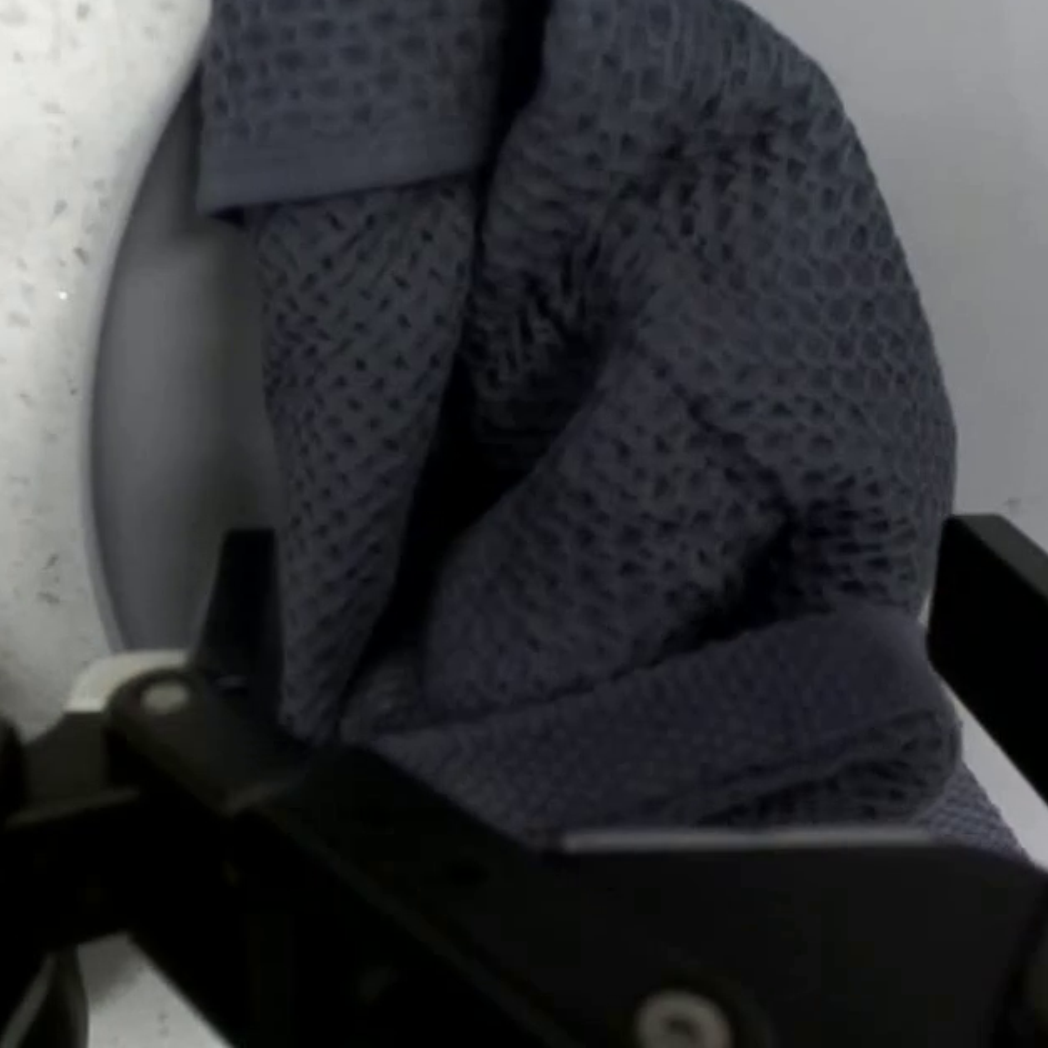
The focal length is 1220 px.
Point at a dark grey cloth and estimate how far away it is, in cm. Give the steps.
Location: (608, 394)
Endpoints: (267, 394), (917, 306)
Apparent size = √((917 - 267)² + (394 - 306)²) = 656 px
Actual size ≈ 9.9 cm
Distance = focal length · actual size / apparent size = 1220 · 9.9 / 656 = 18.4 cm
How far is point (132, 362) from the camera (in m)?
0.203
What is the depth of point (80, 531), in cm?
22.8
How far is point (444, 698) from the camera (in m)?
0.188
